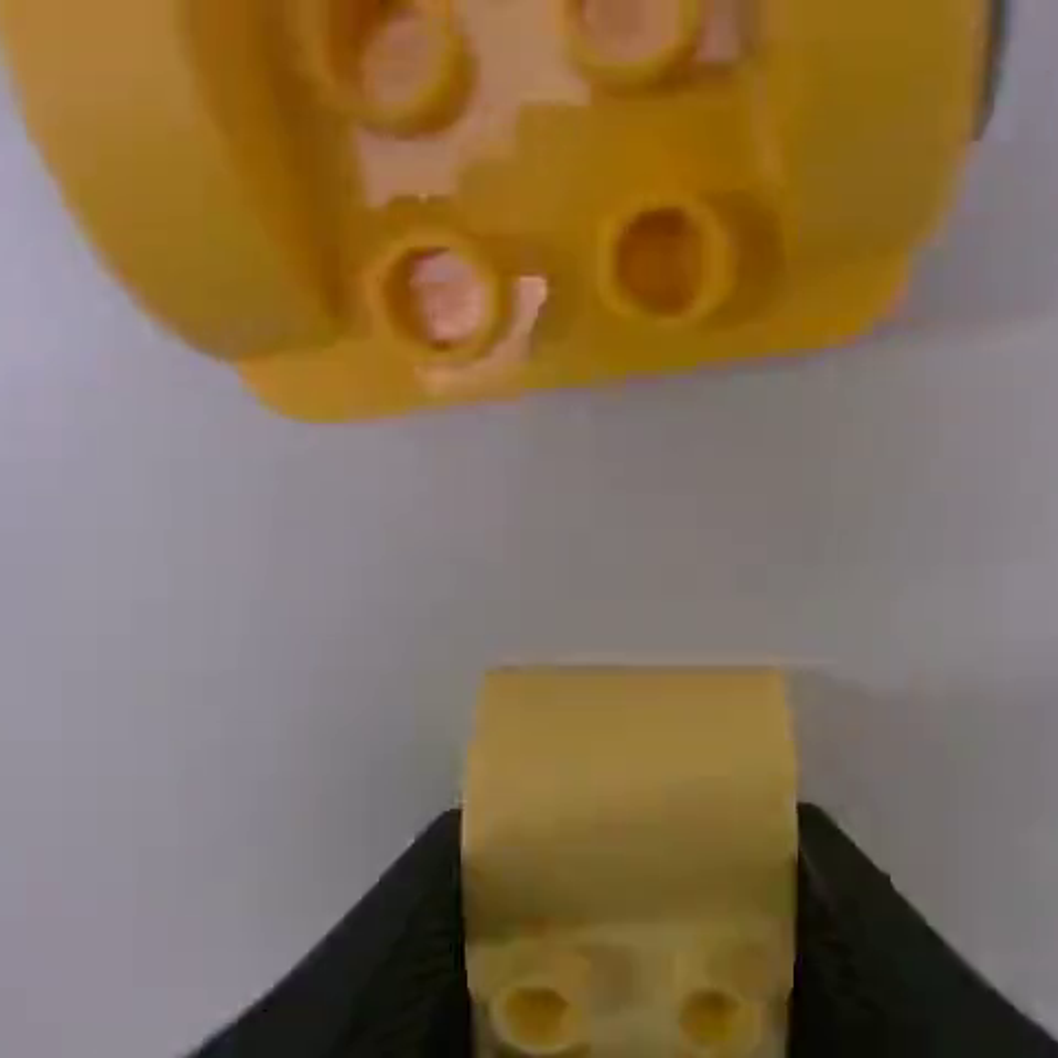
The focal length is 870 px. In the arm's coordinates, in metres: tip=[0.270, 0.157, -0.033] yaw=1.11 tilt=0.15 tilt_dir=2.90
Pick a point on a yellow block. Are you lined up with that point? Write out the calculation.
Yellow block: at (631, 752)
Where the gripper would land: (634, 855)
Offset right in the picture ≈ 0.000 m
Offset up in the picture ≈ 0.018 m
Picture right, in the arm's axes = (cos(yaw), sin(yaw)) = (cos(1.11), sin(1.11)) = (0.445, 0.896)
Picture up, in the arm's axes = (-sin(yaw), cos(yaw)) = (-0.896, 0.445)
Move = offset right × picture right + offset up × picture up = 0.000 × (0.445, 0.896) + 0.018 × (-0.896, 0.445) = (-0.016, 0.008) m
New position = tip + move = (0.270, 0.157) + (-0.016, 0.008) = (0.254, 0.165) m
Distance to move = √((-0.016)² + 0.008²) = 0.018 m
Lined up (within 0.02 m)? 0.018 < 0.02, so yes
